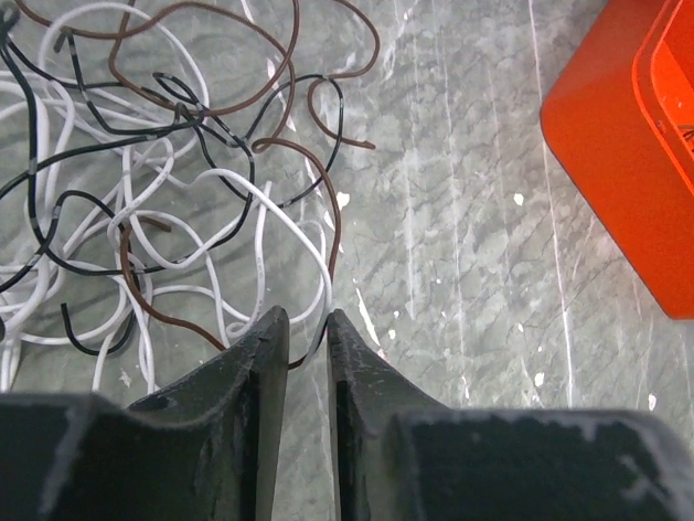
The spot at column 469, row 354 is at a depth of 8.8in.
Comparing the spot at column 561, row 75 with the spot at column 478, row 205, the nearer to the camera is the spot at column 478, row 205.
The spot at column 478, row 205 lies at a distance from the spot at column 561, row 75 of about 4.7in.
Along the depth axis, the spot at column 555, row 261 lies beyond the spot at column 264, row 237 by 3.6in.
